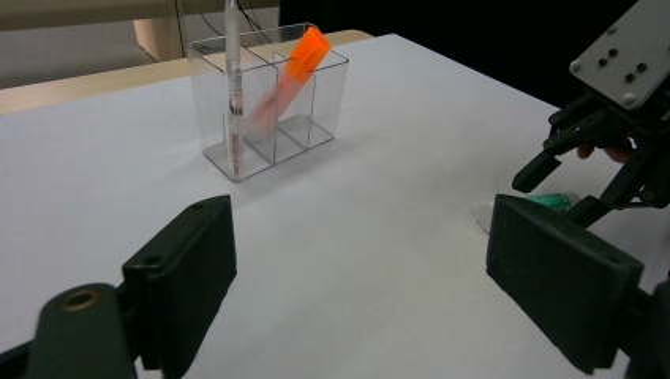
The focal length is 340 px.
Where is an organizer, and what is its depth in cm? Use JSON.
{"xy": [301, 128], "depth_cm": 31.7}
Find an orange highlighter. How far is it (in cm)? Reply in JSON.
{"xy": [310, 51], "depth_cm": 27.4}
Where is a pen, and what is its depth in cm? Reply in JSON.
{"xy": [233, 75], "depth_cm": 23.2}
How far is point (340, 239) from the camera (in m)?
0.27
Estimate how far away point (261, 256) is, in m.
0.25
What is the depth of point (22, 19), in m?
1.25
